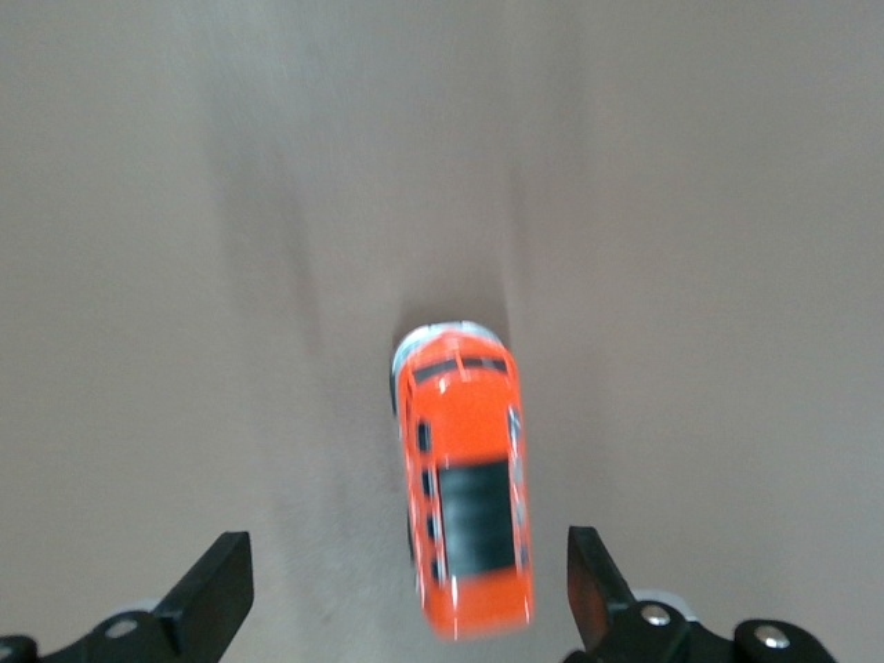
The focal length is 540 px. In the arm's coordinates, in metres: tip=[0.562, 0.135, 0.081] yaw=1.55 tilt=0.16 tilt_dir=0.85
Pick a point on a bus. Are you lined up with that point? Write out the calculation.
Bus: at (467, 504)
Spot straight below the gripper: (406, 481)
Gap right in the picture ≈ 0.021 m
Gap up in the picture ≈ -0.006 m
Picture right, in the arm's axes = (cos(yaw), sin(yaw)) = (cos(1.55), sin(1.55)) = (0.021, 1.000)
Picture up, in the arm's axes = (-sin(yaw), cos(yaw)) = (-1.000, 0.021)
Move = gap right · picture right + gap up · picture up = 0.021 · (0.021, 1.000) + (-0.006) · (-1.000, 0.021) = (0.006, 0.021) m
Goal = tip + move = (0.562, 0.135) + (0.006, 0.021) = (0.568, 0.156) m
Length of the move = √(0.006² + 0.021²) = 0.022 m
Lined up (within 0.02 m)? 0.022 ≥ 0.02, so no
